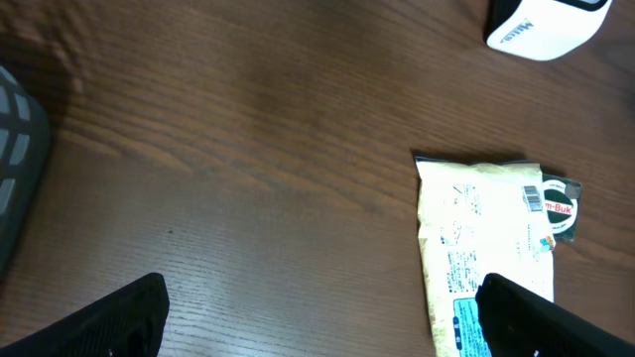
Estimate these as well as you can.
viewer distance to the small barcode: 298 mm
left or right from the jaws to the small barcode: right
forward TCP travel left to the green packet: 221 mm
